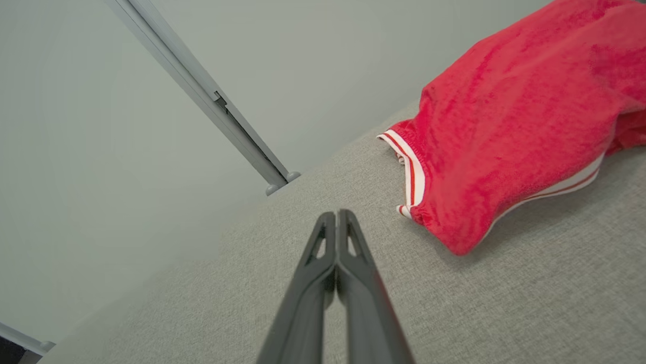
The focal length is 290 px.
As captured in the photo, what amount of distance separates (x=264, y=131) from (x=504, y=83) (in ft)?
1.860

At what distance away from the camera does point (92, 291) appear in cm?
87.3

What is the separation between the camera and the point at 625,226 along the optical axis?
146 mm

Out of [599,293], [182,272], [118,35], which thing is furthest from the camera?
[118,35]

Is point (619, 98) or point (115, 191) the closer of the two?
point (619, 98)

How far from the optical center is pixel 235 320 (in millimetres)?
274

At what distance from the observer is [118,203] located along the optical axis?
0.739 meters

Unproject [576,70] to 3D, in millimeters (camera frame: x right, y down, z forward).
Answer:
(158, -69, 170)

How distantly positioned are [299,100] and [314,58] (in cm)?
9.9

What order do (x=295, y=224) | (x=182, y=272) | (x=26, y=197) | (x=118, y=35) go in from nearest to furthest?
(x=295, y=224) → (x=182, y=272) → (x=118, y=35) → (x=26, y=197)

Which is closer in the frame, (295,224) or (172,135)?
(295,224)

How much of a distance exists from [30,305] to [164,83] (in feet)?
2.721

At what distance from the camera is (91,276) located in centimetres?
84.3

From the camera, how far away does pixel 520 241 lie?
0.174 metres

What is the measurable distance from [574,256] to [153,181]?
0.796m

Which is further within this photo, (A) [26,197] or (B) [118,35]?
(A) [26,197]

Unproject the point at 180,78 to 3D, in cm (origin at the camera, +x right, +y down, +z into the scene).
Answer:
(-30.4, -21.9, 61.2)

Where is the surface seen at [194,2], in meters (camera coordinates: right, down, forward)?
(-0.250, -0.347, 0.548)

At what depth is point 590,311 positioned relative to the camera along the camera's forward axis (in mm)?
133

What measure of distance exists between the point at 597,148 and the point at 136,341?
1.606 feet

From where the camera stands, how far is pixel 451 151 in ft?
0.751

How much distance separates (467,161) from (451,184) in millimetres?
20

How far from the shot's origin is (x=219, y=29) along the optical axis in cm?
57.6
